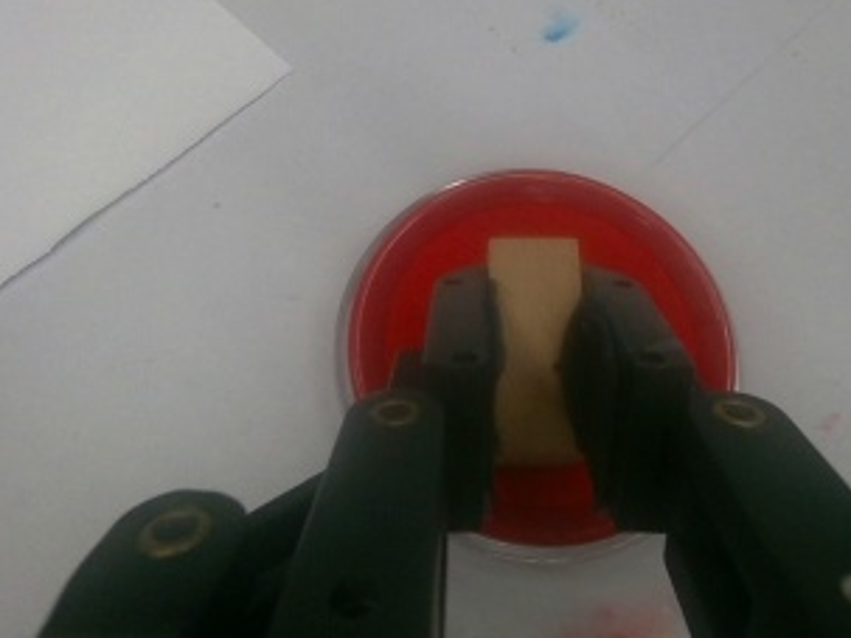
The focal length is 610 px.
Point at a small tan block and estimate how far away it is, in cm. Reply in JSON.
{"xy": [535, 293], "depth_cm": 9.9}
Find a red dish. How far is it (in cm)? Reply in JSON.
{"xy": [672, 265], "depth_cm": 12.8}
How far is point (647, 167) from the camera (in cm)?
15.3
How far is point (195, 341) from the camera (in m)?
0.127
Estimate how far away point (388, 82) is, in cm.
15.6
